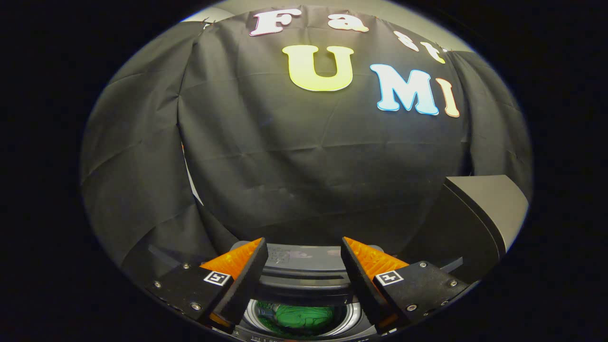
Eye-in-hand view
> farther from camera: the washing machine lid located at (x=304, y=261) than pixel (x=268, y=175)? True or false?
false
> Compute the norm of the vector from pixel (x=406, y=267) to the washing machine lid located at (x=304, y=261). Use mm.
Best guess: 265 mm.
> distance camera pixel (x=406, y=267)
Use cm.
Maybe 6.8 cm.
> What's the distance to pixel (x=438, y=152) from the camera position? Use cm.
61.2 cm, roughly.
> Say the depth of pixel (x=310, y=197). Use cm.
68.7 cm from the camera.
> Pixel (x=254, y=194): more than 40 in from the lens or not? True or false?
false
